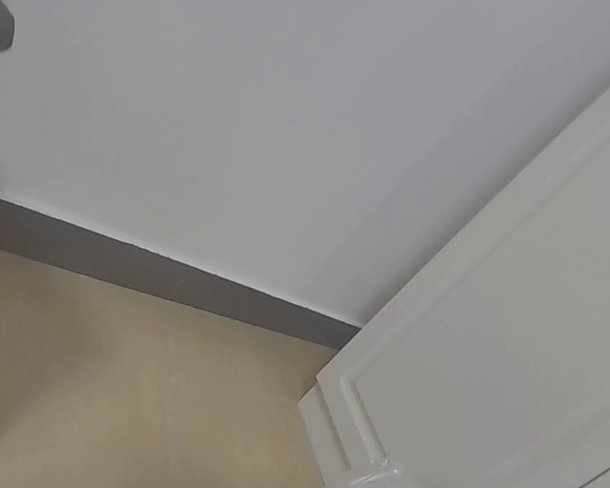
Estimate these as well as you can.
### Looking at this photo, would you say pixel (74,413) is nearer to the camera than pixel (487,61)? Reply YES or NO.
YES.

### Looking at this photo, would you say pixel (332,423) is nearer to the camera than pixel (399,459)? Reply YES or NO.
NO.

### Looking at this photo, would you say pixel (514,350) is nearer to the camera than pixel (501,206)? Reply YES or NO.
YES.

